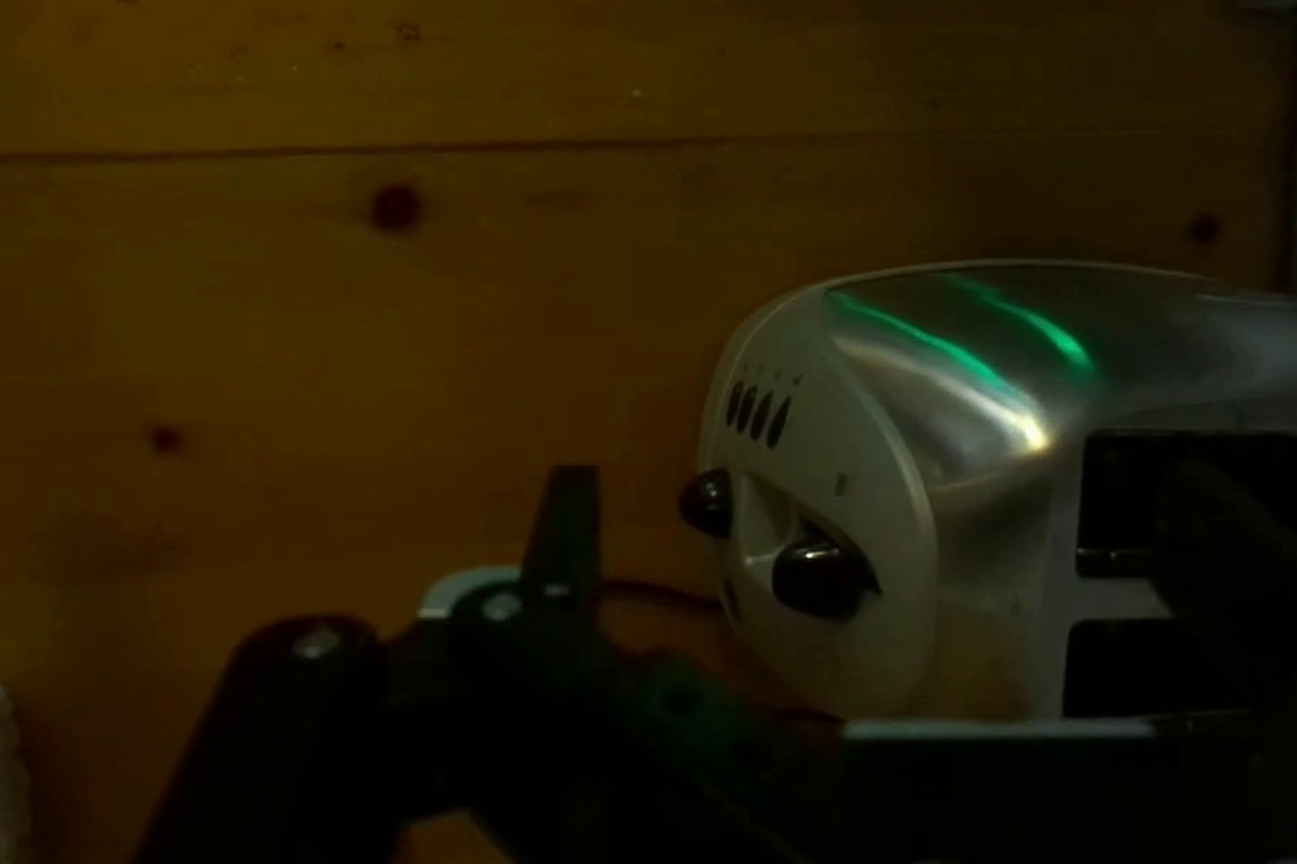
- the shiny black rounded knob at pixel x=823, y=577 camera distance: 27 centimeters
- depth at the toaster at pixel x=955, y=415: 27 centimeters
